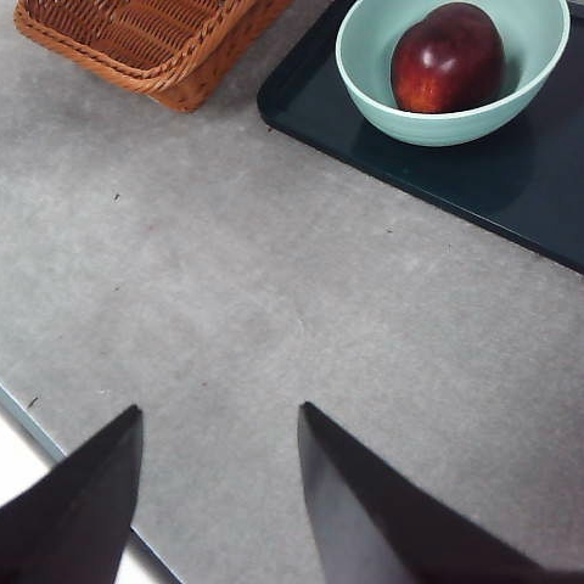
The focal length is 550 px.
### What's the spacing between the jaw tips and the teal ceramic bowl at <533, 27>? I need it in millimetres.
Around 313 millimetres.

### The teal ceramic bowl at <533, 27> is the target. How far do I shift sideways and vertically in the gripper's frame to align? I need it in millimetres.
178 millimetres to the right, 99 millimetres up.

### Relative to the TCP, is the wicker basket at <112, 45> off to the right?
No.

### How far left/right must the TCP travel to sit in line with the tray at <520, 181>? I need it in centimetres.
17.2 centimetres to the right.

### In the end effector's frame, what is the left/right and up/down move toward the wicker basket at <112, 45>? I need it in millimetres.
89 millimetres to the left, 97 millimetres up.

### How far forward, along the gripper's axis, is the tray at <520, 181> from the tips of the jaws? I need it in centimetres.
Around 21.2 centimetres.

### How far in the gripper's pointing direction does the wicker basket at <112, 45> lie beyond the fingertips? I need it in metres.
Around 0.409 metres.

